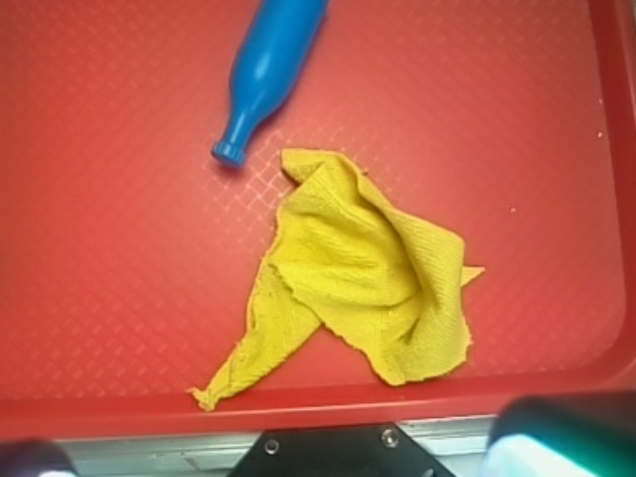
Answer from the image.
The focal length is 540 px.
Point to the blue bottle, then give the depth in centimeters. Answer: (274, 56), 28 cm
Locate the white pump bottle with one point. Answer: There isn't a white pump bottle in this view.
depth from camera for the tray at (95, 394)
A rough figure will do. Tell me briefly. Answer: It's 27 cm away.
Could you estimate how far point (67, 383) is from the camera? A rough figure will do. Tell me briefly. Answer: About 28 cm from the camera.
